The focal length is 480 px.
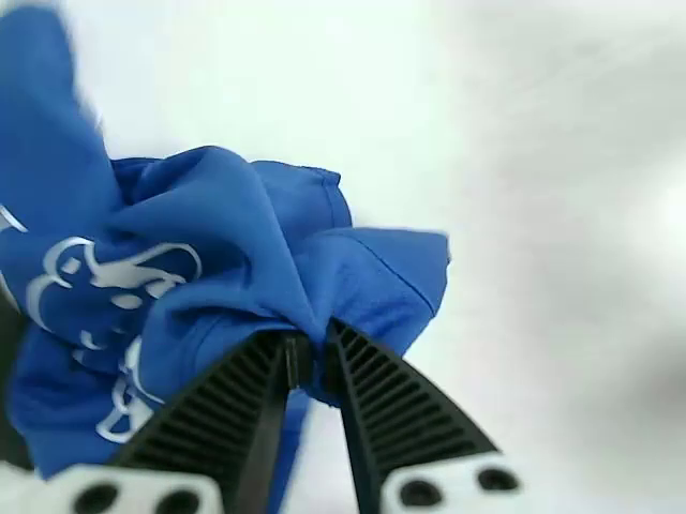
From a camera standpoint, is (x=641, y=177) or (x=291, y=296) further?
(x=641, y=177)

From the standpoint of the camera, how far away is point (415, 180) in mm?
247

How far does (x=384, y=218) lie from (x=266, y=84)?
9.1 cm

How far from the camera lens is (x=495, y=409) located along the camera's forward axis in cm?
26.0

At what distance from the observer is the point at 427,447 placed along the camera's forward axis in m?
0.084

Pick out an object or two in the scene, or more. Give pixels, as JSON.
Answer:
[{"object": "blue shirt", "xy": [214, 268]}]

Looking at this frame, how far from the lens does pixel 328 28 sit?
24.0 centimetres

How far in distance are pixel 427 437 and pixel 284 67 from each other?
20.8cm

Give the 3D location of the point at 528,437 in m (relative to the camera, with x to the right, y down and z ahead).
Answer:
(0.100, 0.097, 0.260)

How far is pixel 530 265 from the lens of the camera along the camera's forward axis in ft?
0.811

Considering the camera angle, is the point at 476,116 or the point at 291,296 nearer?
the point at 291,296

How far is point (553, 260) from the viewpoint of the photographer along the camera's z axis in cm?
24.6

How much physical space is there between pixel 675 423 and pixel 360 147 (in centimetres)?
21.7

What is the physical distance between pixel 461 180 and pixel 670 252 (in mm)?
108

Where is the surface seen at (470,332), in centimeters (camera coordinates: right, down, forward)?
(6.7, 4.0, 25.5)

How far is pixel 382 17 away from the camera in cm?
23.7

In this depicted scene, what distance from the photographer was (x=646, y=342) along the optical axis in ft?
0.809
